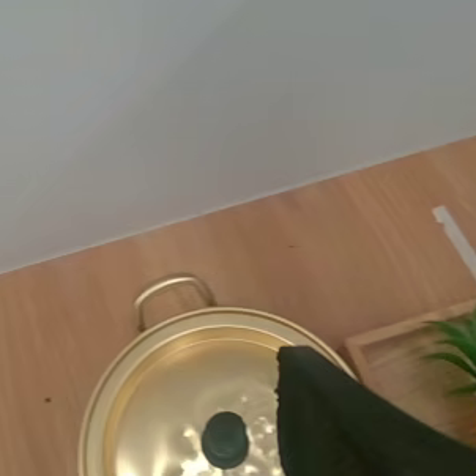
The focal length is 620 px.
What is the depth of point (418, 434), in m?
0.080
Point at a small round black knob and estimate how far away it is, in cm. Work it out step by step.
Location: (224, 435)
Edges: (202, 440), (248, 440)
Apparent span = 248 - 202 = 46 px
Real span ~ 2.5 cm
Depth = focal length * real span / apparent span = 620 * 2.5 / 46 = 33.7 cm
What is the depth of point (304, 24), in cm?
38.0
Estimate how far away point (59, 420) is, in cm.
44.2
